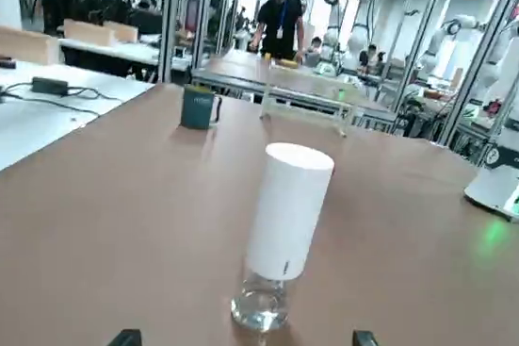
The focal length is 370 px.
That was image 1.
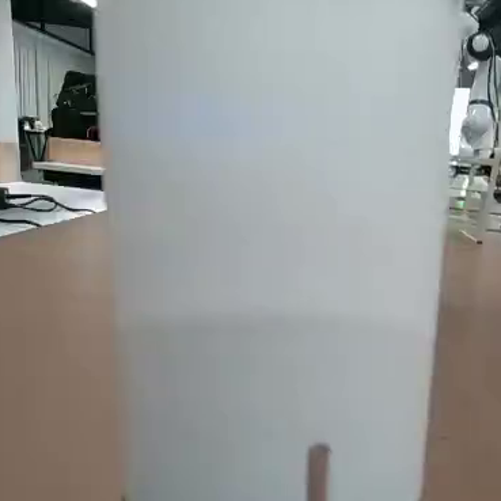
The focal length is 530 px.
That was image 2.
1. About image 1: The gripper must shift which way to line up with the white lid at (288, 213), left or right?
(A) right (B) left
(A)
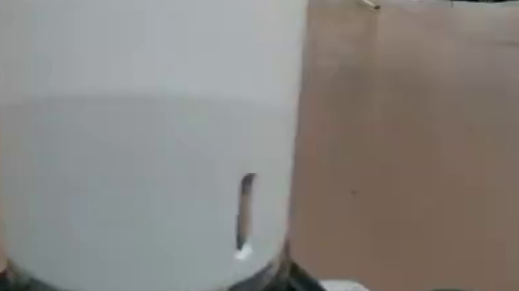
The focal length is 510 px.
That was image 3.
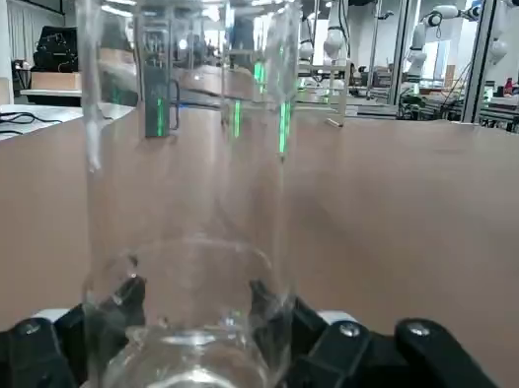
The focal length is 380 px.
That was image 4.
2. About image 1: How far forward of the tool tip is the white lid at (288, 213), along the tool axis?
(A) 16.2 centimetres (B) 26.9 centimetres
(A)
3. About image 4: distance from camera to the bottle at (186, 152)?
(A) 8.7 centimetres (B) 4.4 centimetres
(A)
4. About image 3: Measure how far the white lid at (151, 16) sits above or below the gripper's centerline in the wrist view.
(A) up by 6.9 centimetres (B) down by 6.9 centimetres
(A)
